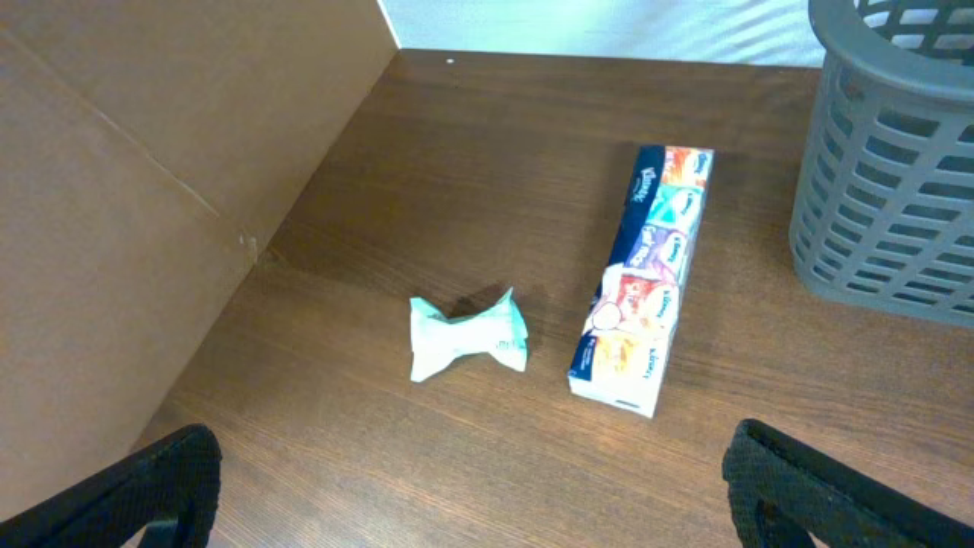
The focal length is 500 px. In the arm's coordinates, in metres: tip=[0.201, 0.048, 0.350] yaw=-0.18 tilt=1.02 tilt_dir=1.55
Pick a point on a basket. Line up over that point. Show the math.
Basket: at (880, 233)
Going straight down, the gripper lands at: (598, 543)
Offset right in the picture: about 0.211 m
Offset up in the picture: about 0.171 m
Picture right, in the arm's axes = (cos(yaw), sin(yaw)) = (cos(-0.18), sin(-0.18)) = (0.984, -0.179)
Picture up, in the arm's axes = (-sin(yaw), cos(yaw)) = (0.179, 0.984)
Move = offset right * picture right + offset up * picture up = 0.211 * (0.984, -0.179) + 0.171 * (0.179, 0.984) = (0.238, 0.130) m
Target = tip + move = (0.201, 0.048) + (0.238, 0.130) = (0.439, 0.178) m
Distance to move = sqrt(0.238^2 + 0.130^2) = 0.271 m
Lined up before the move (within 0.02 m)? 0.271 >= 0.02, so no
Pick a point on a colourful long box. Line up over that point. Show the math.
Colourful long box: at (617, 370)
Going straight down, the gripper lands at: (598, 543)
Offset right in the picture: about 0.032 m
Offset up in the picture: about 0.123 m
Picture right, in the arm's axes = (cos(yaw), sin(yaw)) = (cos(-0.18), sin(-0.18)) = (0.984, -0.179)
Picture up, in the arm's axes = (-sin(yaw), cos(yaw)) = (0.179, 0.984)
Move = offset right * picture right + offset up * picture up = 0.032 * (0.984, -0.179) + 0.123 * (0.179, 0.984) = (0.054, 0.115) m
Target = tip + move = (0.201, 0.048) + (0.054, 0.115) = (0.255, 0.163) m
Distance to move = sqrt(0.054^2 + 0.115^2) = 0.127 m
Lined up before the move (within 0.02 m)? 0.127 >= 0.02, so no
